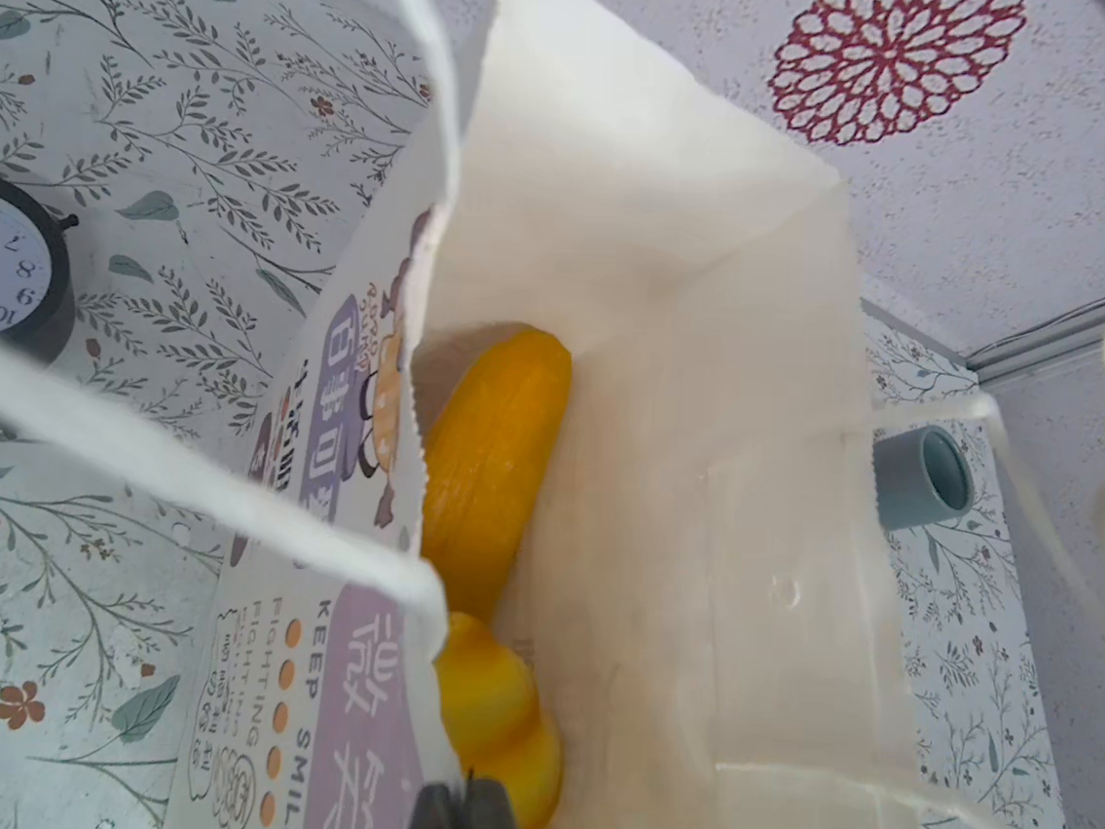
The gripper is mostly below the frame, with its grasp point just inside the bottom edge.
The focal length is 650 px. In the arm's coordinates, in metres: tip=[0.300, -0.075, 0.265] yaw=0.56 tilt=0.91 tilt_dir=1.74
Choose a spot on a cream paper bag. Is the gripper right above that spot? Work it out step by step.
Cream paper bag: at (649, 226)
Spot straight below the gripper: (406, 804)
Error right in the image ≈ 0.075 m
Error up in the image ≈ 0.140 m
Image right, in the arm's axes = (cos(yaw), sin(yaw)) = (cos(0.56), sin(0.56)) = (0.847, 0.531)
Image up, in the arm's axes = (-sin(yaw), cos(yaw)) = (-0.531, 0.847)
Move = error right * image right + error up * image up = 0.075 * (0.847, 0.531) + 0.140 * (-0.531, 0.847) = (-0.011, 0.158) m
New position = tip + move = (0.300, -0.075) + (-0.011, 0.158) = (0.289, 0.083) m
Distance to move = sqrt((-0.011)^2 + 0.158^2) = 0.158 m
Lined up (within 0.02 m)? 0.158 >= 0.02, so no
